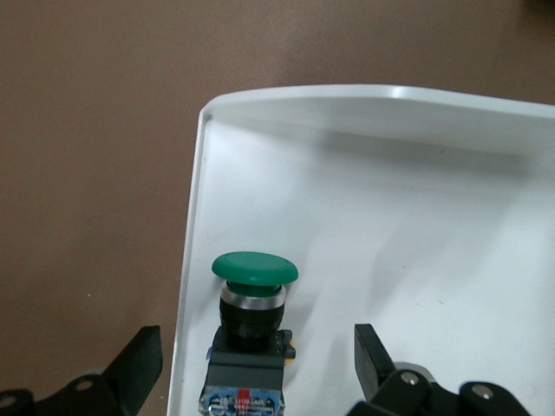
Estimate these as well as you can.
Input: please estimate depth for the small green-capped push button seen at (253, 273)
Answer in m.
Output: 0.139 m
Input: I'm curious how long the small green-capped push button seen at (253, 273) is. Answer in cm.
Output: 3.7 cm
